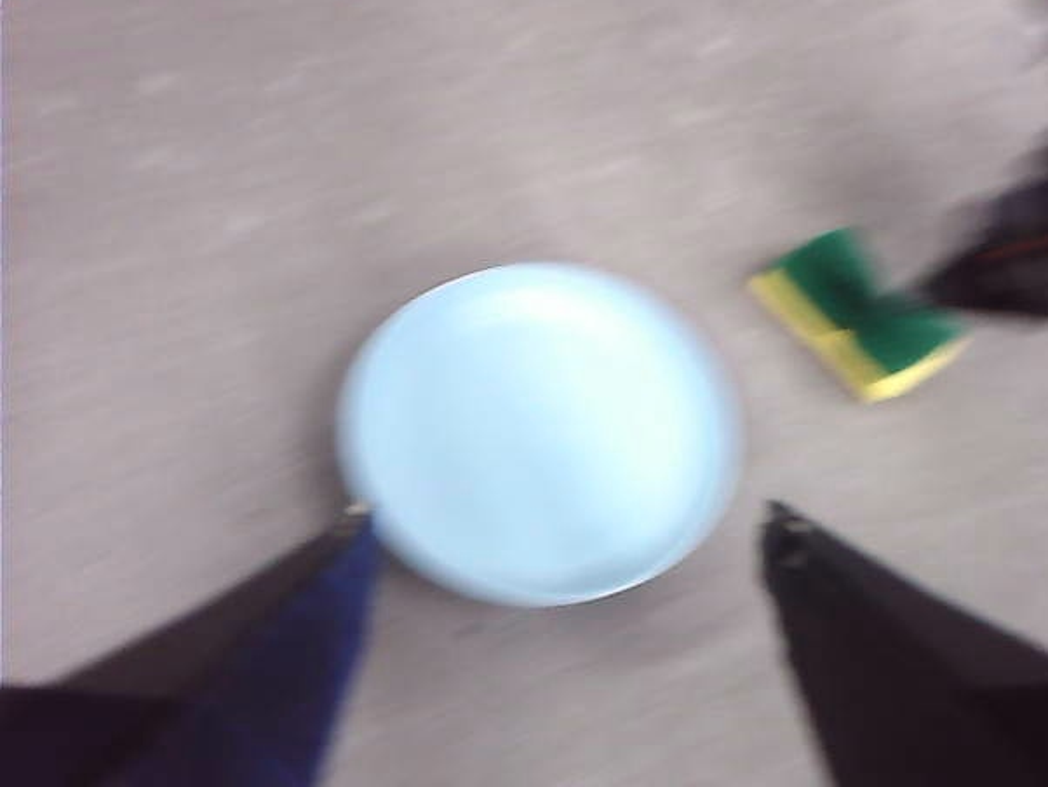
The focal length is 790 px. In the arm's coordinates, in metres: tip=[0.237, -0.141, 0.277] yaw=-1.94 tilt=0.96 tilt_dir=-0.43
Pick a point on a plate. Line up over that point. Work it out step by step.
Plate: pixel (535, 430)
Going straight down, the gripper lands at: (518, 772)
Error right in the image ~ 0.002 m
Error up in the image ~ 0.167 m
Image right, in the arm's axes = (cos(yaw), sin(yaw)) = (cos(-1.94), sin(-1.94)) = (-0.361, -0.933)
Image up, in the arm's axes = (-sin(yaw), cos(yaw)) = (0.933, -0.361)
Move = error right * image right + error up * image up = 0.002 * (-0.361, -0.933) + 0.167 * (0.933, -0.361) = (0.155, -0.062) m
Goal = tip + move = (0.237, -0.141) + (0.155, -0.062) = (0.392, -0.203) m
Distance to move = sqrt(0.155**2 + (-0.062)**2) = 0.167 m
Lined up before the move (within 0.02 m)? 0.167 >= 0.02, so no
